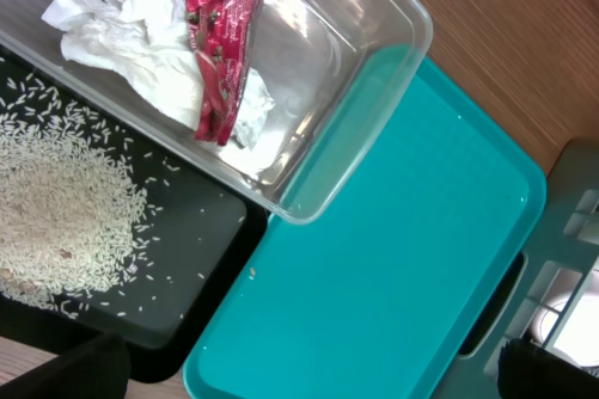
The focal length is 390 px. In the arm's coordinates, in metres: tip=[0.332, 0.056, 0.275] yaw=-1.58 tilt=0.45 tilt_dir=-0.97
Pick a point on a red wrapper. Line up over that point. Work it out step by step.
Red wrapper: at (220, 18)
Where the gripper would land: (201, 193)
Gap right in the image: about 0.015 m
Gap up in the image: about 0.137 m
Image right, in the arm's axes = (cos(yaw), sin(yaw)) = (cos(-1.58), sin(-1.58)) = (-0.009, -1.000)
Image up, in the arm's axes = (-sin(yaw), cos(yaw)) = (1.000, -0.009)
Move = gap right * image right + gap up * image up = 0.015 * (-0.009, -1.000) + 0.137 * (1.000, -0.009) = (0.137, -0.016) m
Goal = tip + move = (0.332, 0.056) + (0.137, -0.016) = (0.469, 0.040) m
Length of the move = sqrt(0.137^2 + (-0.016)^2) = 0.138 m
Lined up to begin with (within 0.02 m)? 0.138 >= 0.02, so no
